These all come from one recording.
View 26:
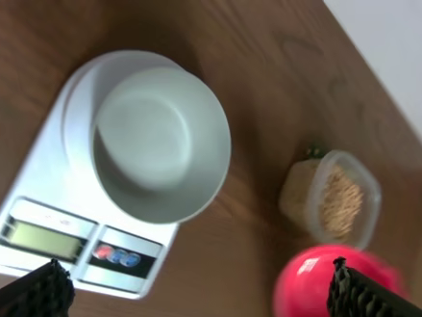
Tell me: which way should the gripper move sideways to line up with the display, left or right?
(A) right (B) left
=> B
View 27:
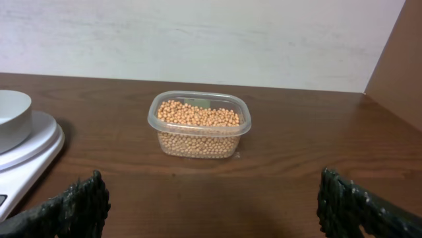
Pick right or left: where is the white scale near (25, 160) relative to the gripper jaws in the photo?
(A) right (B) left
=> B
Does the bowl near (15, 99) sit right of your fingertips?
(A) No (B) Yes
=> A
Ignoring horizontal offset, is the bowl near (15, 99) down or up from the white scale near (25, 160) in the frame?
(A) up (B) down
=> A
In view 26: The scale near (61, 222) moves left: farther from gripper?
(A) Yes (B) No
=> A
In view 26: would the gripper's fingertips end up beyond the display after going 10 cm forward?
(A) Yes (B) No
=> B
